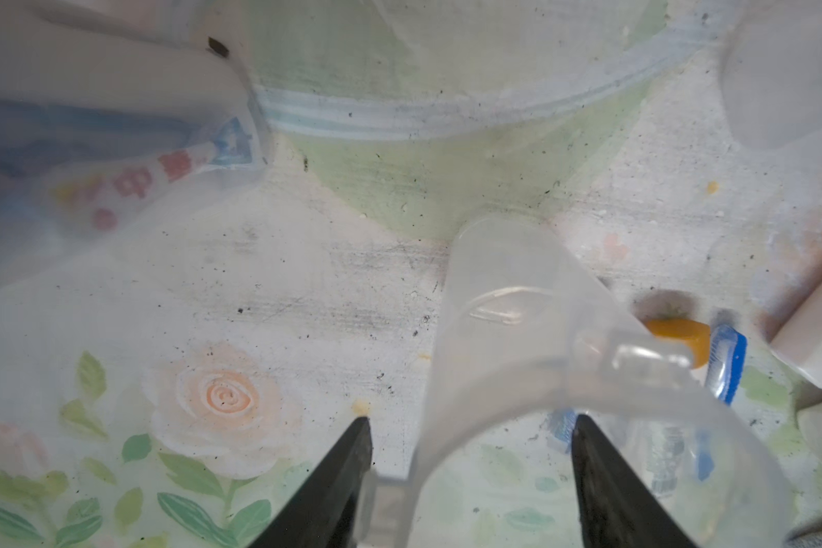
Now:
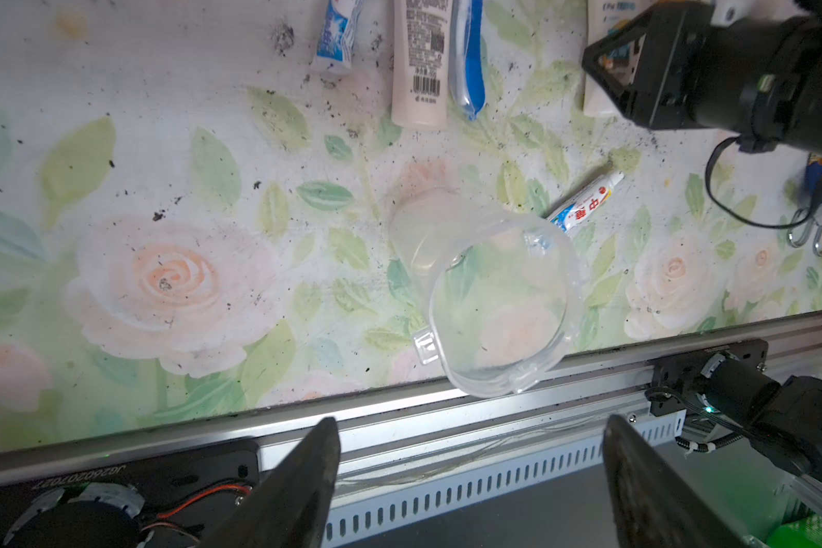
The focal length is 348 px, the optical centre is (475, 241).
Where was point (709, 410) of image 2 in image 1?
out of view
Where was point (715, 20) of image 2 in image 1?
moved
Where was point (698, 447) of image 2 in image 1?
out of view
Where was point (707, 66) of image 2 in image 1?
moved
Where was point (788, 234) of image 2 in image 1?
out of view
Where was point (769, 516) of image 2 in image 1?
out of view
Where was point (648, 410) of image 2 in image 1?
out of view
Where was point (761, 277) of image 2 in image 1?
out of view
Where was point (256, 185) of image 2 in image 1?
[470, 512]
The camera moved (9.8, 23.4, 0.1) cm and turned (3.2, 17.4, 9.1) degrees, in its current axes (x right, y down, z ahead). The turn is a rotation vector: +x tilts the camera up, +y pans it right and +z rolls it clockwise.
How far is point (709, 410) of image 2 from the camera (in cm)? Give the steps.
In image 1: out of view, so can't triangulate
Depth ≈ 43.5 cm
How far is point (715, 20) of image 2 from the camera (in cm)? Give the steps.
In image 1: it moved, so can't triangulate
Depth ≈ 21.3 cm
